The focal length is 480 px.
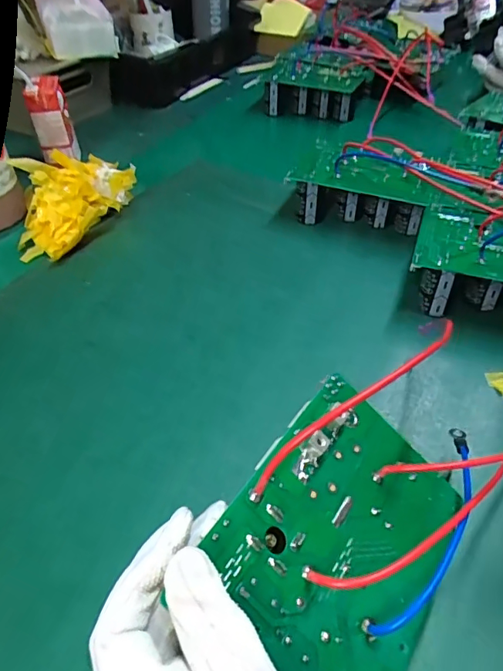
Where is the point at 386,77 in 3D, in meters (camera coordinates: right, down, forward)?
(0.212, -0.404, 0.752)

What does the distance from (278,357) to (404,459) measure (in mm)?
163

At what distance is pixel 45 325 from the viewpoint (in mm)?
443

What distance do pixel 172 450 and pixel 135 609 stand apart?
0.17 metres

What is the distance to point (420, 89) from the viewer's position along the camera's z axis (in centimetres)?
75.2

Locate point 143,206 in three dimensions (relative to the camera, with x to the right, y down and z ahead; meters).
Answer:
(-0.135, -0.160, 0.597)

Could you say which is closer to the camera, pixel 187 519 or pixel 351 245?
pixel 187 519

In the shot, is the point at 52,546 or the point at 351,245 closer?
the point at 52,546

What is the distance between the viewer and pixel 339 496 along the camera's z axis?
252mm

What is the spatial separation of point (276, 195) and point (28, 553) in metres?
0.47

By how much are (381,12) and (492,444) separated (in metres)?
1.26

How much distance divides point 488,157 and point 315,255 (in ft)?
0.82

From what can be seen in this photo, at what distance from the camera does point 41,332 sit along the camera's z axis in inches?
17.26

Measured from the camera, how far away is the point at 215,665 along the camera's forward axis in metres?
0.17

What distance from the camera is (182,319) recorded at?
1.473 ft

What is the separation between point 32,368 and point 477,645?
37.3 centimetres

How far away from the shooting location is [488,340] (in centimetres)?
43.5

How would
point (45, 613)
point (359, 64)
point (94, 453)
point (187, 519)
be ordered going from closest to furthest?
point (187, 519) → point (45, 613) → point (94, 453) → point (359, 64)

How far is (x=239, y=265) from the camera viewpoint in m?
0.50

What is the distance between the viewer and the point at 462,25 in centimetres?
99.7

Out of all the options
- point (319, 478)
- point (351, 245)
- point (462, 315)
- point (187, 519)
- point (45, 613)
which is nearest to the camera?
point (187, 519)

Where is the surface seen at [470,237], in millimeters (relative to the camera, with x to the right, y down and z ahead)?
(202, -91, 444)
